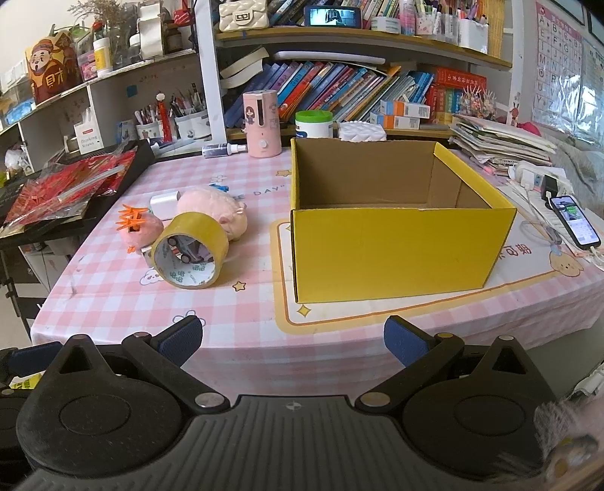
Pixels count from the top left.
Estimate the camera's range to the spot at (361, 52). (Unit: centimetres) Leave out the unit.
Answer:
68.9
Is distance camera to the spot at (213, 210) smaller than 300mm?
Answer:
No.
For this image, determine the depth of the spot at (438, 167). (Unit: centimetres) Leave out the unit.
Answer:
40.7
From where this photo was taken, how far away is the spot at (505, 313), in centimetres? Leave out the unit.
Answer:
27.6
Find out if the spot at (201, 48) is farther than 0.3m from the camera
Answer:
Yes.
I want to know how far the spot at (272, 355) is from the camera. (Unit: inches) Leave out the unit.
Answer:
10.9
